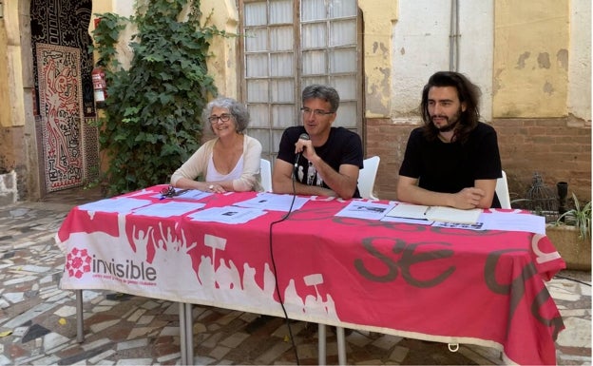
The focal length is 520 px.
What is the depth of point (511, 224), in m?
2.391
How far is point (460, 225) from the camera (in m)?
2.352
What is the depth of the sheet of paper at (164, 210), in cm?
292.6
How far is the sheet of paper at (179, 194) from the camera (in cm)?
335.0
